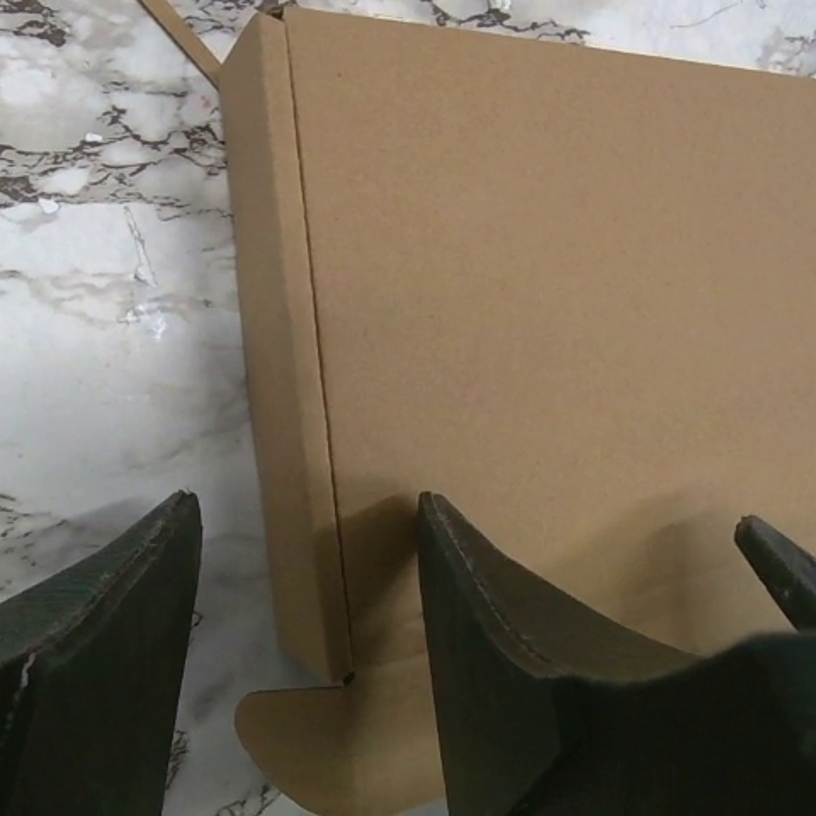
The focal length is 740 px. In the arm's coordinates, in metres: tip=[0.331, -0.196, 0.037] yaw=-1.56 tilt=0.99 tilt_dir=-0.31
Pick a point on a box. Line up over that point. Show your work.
Box: at (561, 230)
Where the gripper would land: (305, 509)
Gap right in the picture ≈ 0.058 m
Gap up in the picture ≈ 0.061 m
Picture right, in the arm's axes = (cos(yaw), sin(yaw)) = (cos(-1.56), sin(-1.56)) = (0.011, -1.000)
Picture up, in the arm's axes = (-sin(yaw), cos(yaw)) = (1.000, 0.011)
Move = gap right * picture right + gap up * picture up = 0.058 * (0.011, -1.000) + 0.061 * (1.000, 0.011) = (0.062, -0.057) m
Target = tip + move = (0.331, -0.196) + (0.062, -0.057) = (0.393, -0.253) m
Distance to move = sqrt(0.062^2 + (-0.057)^2) = 0.084 m
Lined up to begin with (within 0.02 m)? 0.084 >= 0.02, so no
